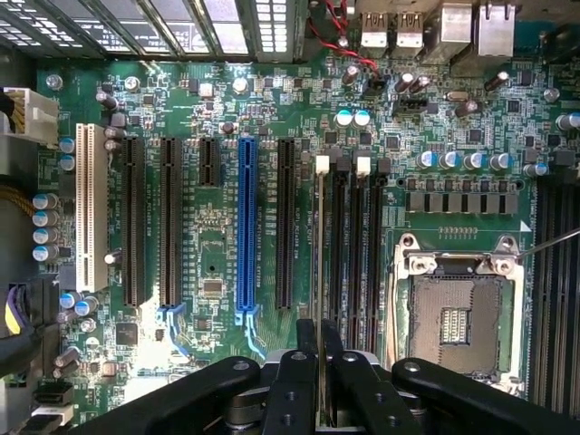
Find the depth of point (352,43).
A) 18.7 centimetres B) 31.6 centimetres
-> A
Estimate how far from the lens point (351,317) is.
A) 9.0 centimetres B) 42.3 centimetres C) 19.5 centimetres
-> C
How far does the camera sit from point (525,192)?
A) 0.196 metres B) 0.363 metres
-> A
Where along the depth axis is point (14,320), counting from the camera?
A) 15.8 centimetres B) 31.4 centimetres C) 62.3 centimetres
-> A
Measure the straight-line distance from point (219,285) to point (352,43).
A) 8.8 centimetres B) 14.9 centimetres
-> B
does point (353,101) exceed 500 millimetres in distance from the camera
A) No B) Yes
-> A
